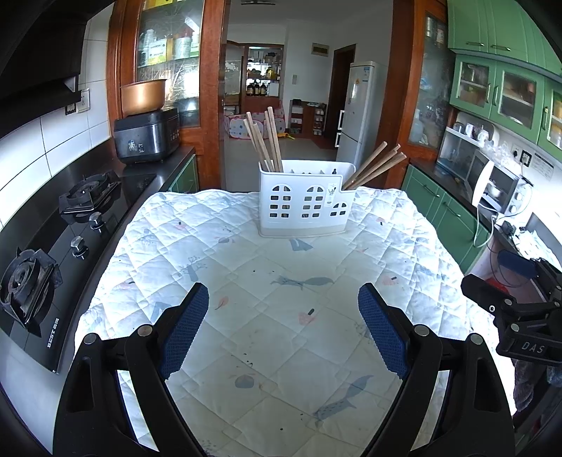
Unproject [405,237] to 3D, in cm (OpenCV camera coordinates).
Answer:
(30.1, 2.5, 47.4)

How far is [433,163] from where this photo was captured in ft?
4.104

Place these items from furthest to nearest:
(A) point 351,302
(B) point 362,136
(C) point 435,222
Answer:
(B) point 362,136, (C) point 435,222, (A) point 351,302

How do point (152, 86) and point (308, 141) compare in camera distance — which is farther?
point (308, 141)

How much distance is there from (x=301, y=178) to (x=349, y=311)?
23.6 cm

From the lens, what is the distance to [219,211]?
19.81 inches

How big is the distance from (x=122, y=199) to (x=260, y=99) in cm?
457.4

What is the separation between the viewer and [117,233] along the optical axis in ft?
1.423

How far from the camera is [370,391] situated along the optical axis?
0.206 metres

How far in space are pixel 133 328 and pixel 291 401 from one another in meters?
0.244

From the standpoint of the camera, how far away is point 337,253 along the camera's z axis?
41.9 centimetres

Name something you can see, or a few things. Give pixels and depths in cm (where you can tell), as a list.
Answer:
- black gas hob [46, 253]
- microwave [495, 186]
- white plastic utensil holder [303, 199]: 40.0 cm
- rice cooker [148, 135]: 71.8 cm
- quilted table cover [267, 288]: 34.1 cm

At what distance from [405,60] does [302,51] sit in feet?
11.482

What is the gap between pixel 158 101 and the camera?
0.713 metres

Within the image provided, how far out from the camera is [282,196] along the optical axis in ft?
1.288

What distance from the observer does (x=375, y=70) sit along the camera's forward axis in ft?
4.785

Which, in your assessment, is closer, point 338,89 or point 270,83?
point 338,89

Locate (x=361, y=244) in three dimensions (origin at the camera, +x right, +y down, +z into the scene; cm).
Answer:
(17.1, 3.6, 45.0)
